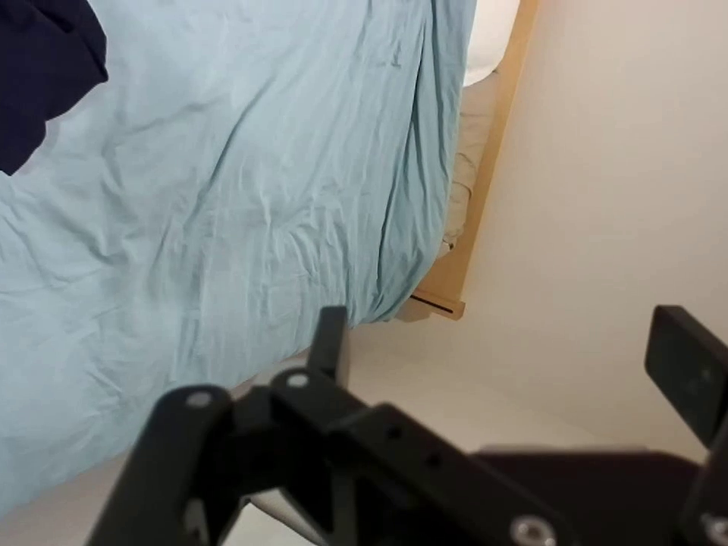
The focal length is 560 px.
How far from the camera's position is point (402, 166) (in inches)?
57.47

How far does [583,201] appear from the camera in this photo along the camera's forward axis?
5.124 feet

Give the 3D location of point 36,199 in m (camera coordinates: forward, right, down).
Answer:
(0.737, -0.415, -0.094)

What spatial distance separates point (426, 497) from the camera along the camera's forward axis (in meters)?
0.078

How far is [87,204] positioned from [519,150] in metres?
1.207

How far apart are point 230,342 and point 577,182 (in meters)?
1.045

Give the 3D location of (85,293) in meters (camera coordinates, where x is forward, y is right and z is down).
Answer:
(0.848, -0.409, 0.031)

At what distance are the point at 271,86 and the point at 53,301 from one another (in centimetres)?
51.2

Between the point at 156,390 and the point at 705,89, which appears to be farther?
the point at 705,89

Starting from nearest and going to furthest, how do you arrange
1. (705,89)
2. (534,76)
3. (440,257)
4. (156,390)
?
(156,390)
(705,89)
(534,76)
(440,257)

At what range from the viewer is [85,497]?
96.6cm

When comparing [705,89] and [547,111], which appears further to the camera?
[547,111]

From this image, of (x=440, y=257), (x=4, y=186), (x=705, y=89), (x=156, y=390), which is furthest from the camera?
(x=440, y=257)

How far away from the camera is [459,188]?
5.351 feet

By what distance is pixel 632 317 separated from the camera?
1.584 m

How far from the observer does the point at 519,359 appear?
1.865 metres

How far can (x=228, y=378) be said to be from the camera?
1.211 meters

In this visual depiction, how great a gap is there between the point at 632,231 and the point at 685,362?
1533mm

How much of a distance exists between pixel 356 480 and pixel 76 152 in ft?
2.609

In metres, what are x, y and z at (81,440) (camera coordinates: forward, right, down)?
(0.919, -0.449, 0.267)

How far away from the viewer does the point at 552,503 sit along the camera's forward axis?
0.083 m

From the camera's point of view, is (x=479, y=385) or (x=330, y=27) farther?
(x=479, y=385)

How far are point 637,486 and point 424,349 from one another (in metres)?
2.056
